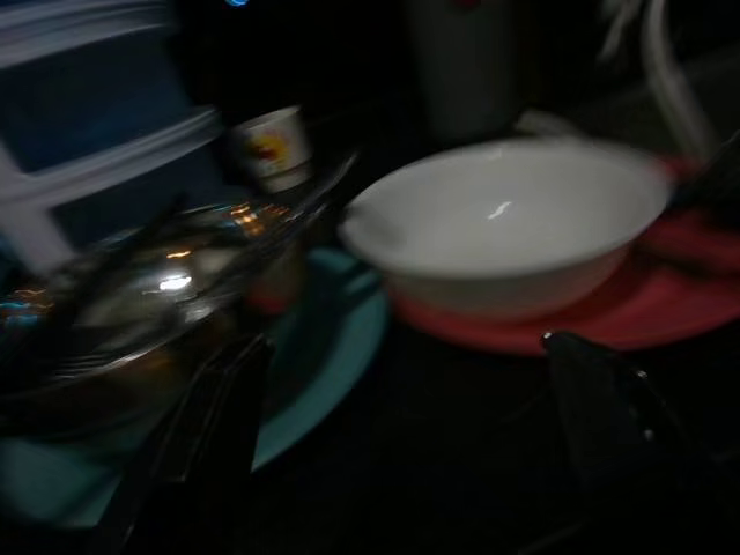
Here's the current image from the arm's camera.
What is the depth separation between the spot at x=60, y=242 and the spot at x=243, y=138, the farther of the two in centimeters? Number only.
15.0
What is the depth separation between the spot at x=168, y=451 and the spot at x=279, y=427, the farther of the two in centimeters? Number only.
13.7
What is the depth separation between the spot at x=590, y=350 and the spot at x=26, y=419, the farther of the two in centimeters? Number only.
7.0
